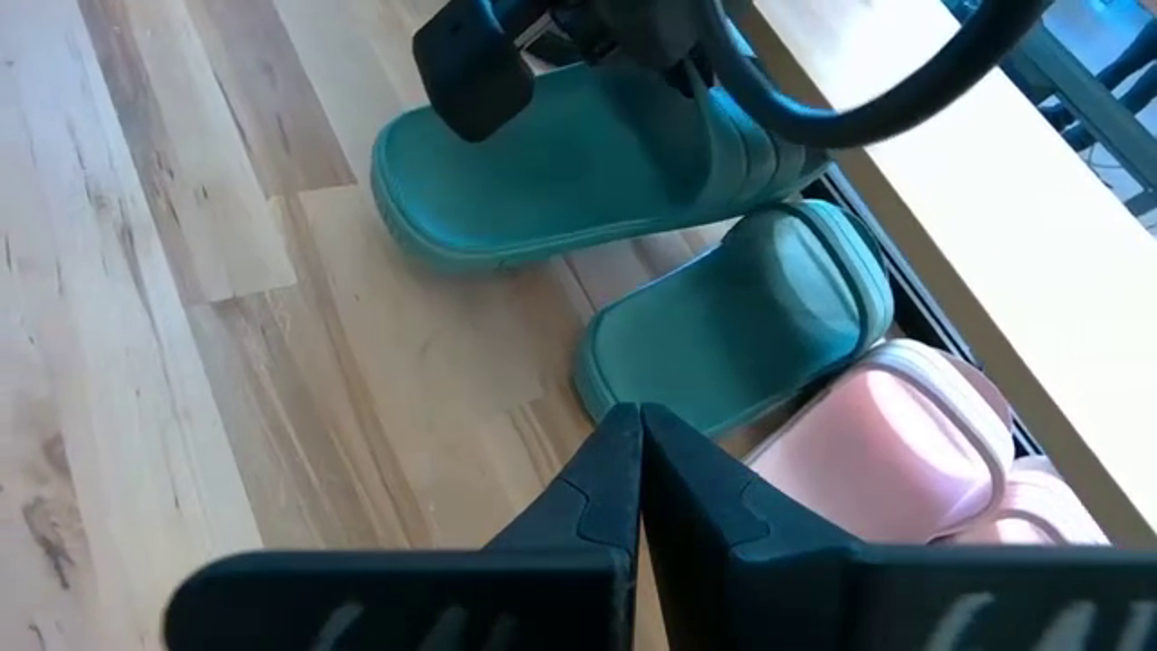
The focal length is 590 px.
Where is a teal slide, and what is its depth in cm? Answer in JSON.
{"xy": [756, 319], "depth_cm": 33.1}
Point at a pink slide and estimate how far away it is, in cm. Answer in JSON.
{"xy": [890, 458], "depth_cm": 30.6}
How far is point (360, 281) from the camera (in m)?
0.268
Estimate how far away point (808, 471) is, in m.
0.287
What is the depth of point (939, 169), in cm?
22.3
